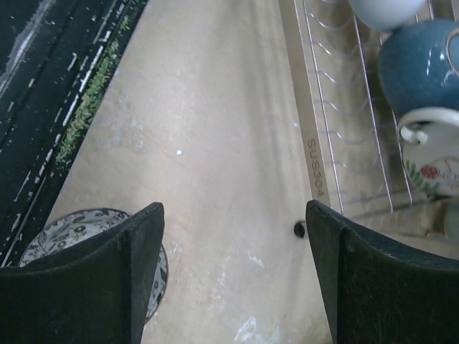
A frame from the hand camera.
Measured at the fingertips, my distance to the dark blue bowl near (418,69) is 32.5cm.
To be in line with the rack near (348,122), the fingertips should slide 17.1cm right.
Ignoring sideways offset, the rack near (348,122) is ahead of the fingertips along the tool axis by 24.3cm.
